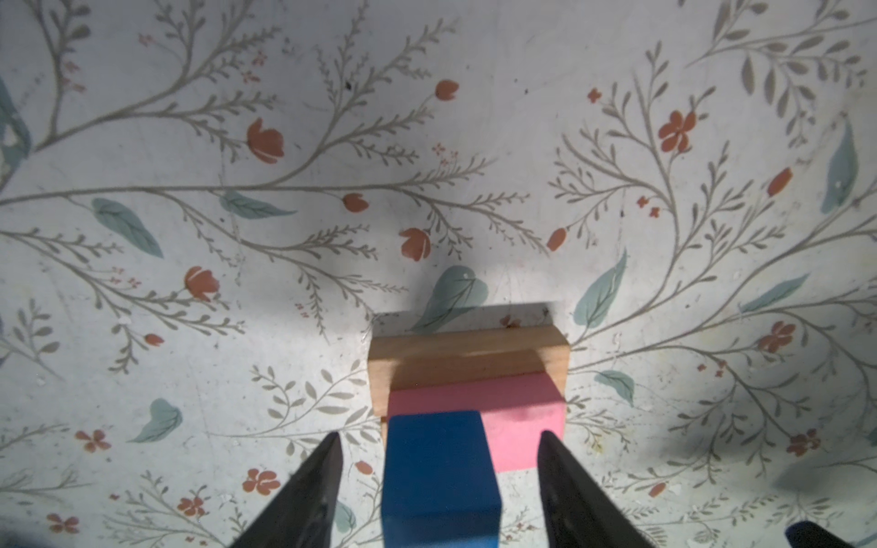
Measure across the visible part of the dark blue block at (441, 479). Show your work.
Physical size ≈ 2.9 cm
Endpoints: (384, 479), (495, 479)
Size in pixels = 495 − 384 = 111 px
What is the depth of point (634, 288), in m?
0.125
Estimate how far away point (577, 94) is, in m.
0.099
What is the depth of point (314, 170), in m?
0.101
